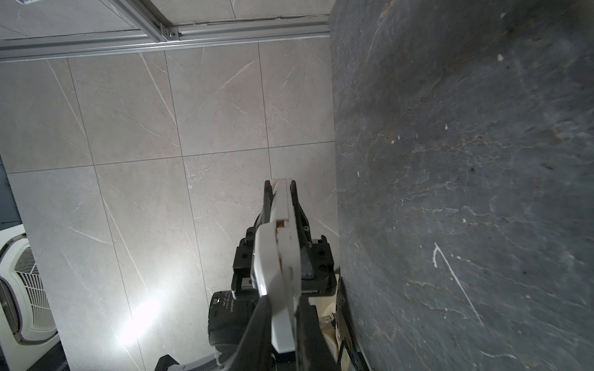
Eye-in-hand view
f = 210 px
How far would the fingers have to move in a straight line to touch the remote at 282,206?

Roughly 0.058 m.

